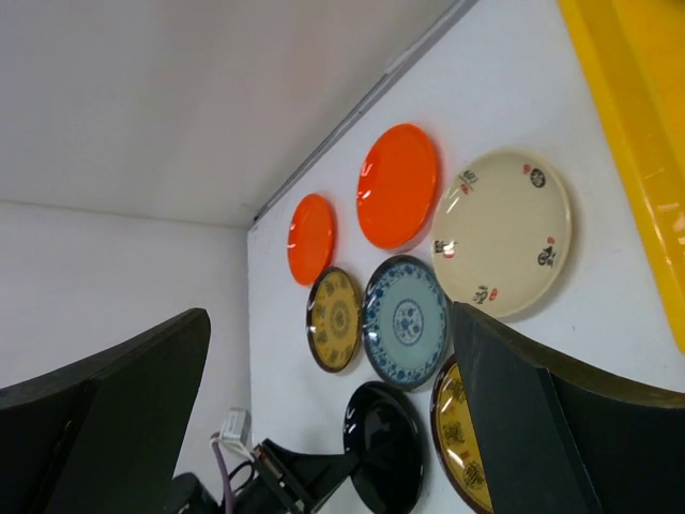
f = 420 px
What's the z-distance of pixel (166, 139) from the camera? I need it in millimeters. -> 672 millimeters from the camera.
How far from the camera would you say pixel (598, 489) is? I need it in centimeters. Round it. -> Looks like 7 centimeters.
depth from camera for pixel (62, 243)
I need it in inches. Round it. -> Depth: 33 inches.
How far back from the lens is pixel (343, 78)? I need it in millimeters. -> I'd say 570 millimeters.
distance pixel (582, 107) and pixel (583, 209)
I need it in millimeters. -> Around 82 millimeters.
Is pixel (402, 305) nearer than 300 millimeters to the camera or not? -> no
